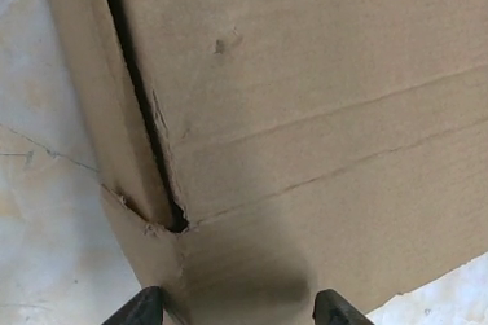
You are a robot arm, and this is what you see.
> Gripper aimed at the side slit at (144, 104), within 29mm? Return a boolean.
False
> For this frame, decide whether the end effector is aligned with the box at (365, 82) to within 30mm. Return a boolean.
False
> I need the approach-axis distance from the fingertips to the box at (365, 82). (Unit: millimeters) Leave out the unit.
48
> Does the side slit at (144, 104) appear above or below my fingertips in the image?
Above
